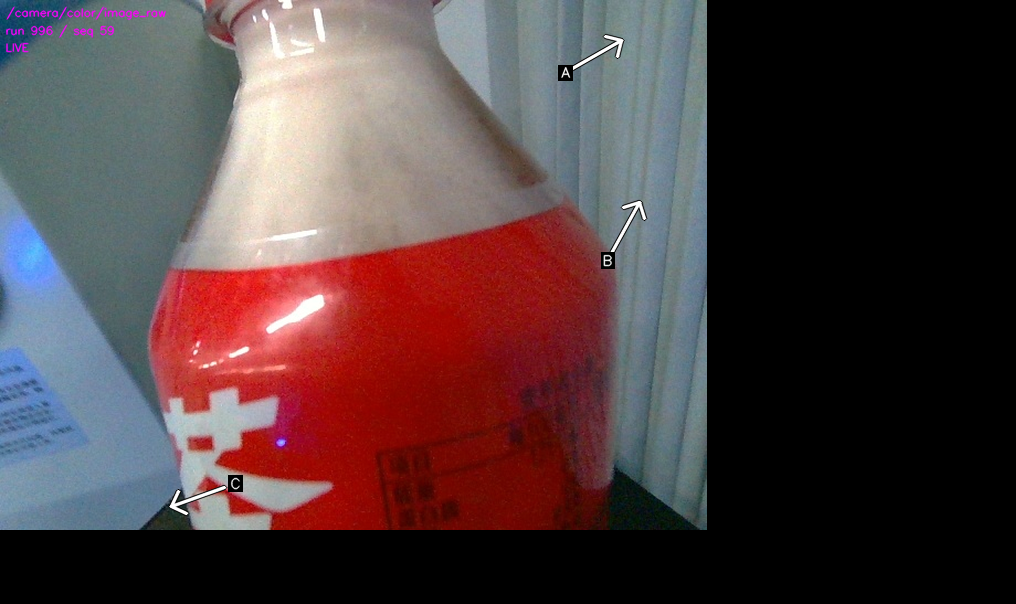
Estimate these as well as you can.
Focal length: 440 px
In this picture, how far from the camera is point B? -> 0.460 m
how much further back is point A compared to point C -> 0.329 m
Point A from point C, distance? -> 0.502 m
